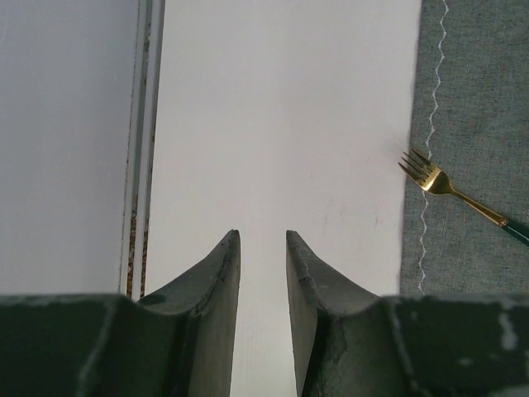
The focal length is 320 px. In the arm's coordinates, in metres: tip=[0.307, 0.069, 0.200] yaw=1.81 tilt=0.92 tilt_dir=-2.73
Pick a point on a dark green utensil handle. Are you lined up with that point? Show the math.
Dark green utensil handle: pixel (513, 229)
Going straight down, the gripper lands at: (306, 221)
Offset right in the image ≈ 0.188 m
Offset up in the image ≈ -0.008 m
Image right, in the arm's axes = (cos(yaw), sin(yaw)) = (cos(1.81), sin(1.81)) = (-0.237, 0.972)
Image up, in the arm's axes = (-sin(yaw), cos(yaw)) = (-0.972, -0.237)
Move = offset right · image right + offset up · image up = 0.188 · (-0.237, 0.972) + (-0.008) · (-0.972, -0.237) = (-0.037, 0.185) m
Goal = tip + move = (0.307, 0.069) + (-0.037, 0.185) = (0.270, 0.254) m
Length of the move = √((-0.037)² + 0.185²) = 0.189 m
Lined up (within 0.02 m)? 0.189 ≥ 0.02, so no
